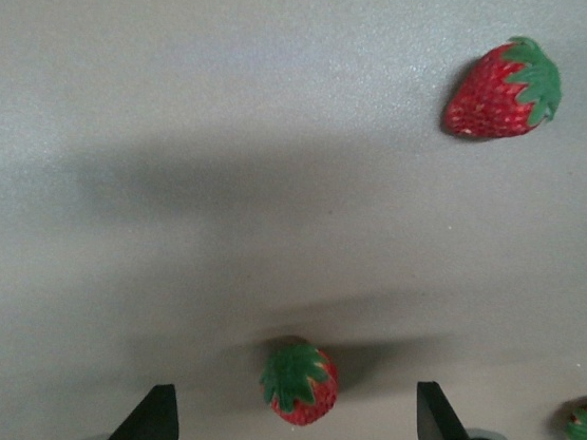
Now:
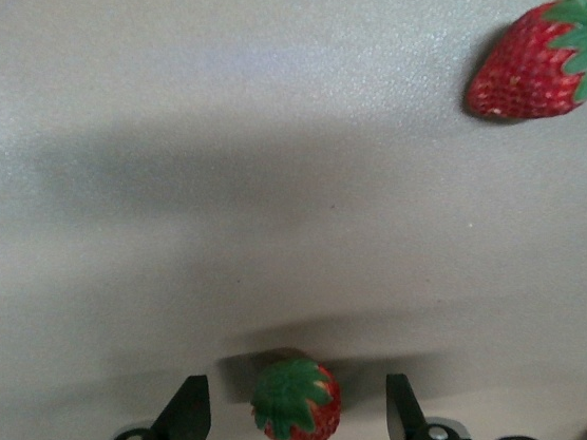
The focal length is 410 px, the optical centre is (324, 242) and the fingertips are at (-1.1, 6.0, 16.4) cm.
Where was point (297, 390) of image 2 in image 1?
[300, 369]
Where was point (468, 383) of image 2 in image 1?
[452, 366]
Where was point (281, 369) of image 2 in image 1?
[286, 352]
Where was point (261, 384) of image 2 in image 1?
[268, 364]
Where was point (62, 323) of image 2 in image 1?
[95, 313]
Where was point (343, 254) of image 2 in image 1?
[340, 253]
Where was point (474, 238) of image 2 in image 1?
[453, 239]
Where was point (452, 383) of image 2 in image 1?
[438, 366]
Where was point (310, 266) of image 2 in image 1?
[311, 263]
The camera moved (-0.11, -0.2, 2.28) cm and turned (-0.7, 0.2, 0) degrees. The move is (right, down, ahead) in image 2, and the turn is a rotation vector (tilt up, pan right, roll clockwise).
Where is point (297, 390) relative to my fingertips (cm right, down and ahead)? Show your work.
Same point in image 1: (300, 369)
Lens distortion: small
Without the rotation = (300, 369) rotated by (0.7, -0.2, 0) degrees = (299, 364)
Parallax in y = 364 - 390 = -26 px
Pixels from centre = 364 - 242 = 122 px
Depth = (focal length · move down - pixels from centre · move ahead) / parallax = (410 · (-0.2) - 122 · 2.28) / (-26) = (-82 - 278.16) / (-26) = -360.16 / (-26) = 13.9 cm
Right of the camera = (x - centre x) · depth / focal length = (297 - 324) · 13.9 / 410 = -0.9 cm
Down from the camera = (y - centre y) · depth / focal length = (390 - 242) · 13.9 / 410 = 5.0 cm
Offset = (right, down, depth) - fingertips = (-0.9, 5.0, 13.9) - (-1.1, 6.0, 16.4) = (0.2, -1.0, -2.5) cm
Between the fingers? maybe
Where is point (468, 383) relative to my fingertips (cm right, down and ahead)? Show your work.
Same point in image 1: (452, 366)
Lens distortion: small
Without the rotation = (452, 366) rotated by (0.7, -0.2, 0) degrees = (450, 360)
Parallax in y = 360 - 383 = -23 px
Pixels from centre = 360 - 242 = 118 px
Depth = (focal length · move down - pixels from centre · move ahead) / parallax = (410 · (-0.2) - 118 · 2.28) / (-23) = (-82 - 269.04) / (-23) = -351.04 / (-23) = 15.3 cm
Right of the camera = (x - centre x) · depth / focal length = (468 - 324) · 15.3 / 410 = 5.4 cm
Down from the camera = (y - centre y) · depth / focal length = (383 - 242) · 15.3 / 410 = 5.3 cm
Offset = (right, down, depth) - fingertips = (5.4, 5.3, 15.3) - (-1.1, 6.0, 16.4) = (6.5, -0.7, -1.1) cm
Between the fingers? no
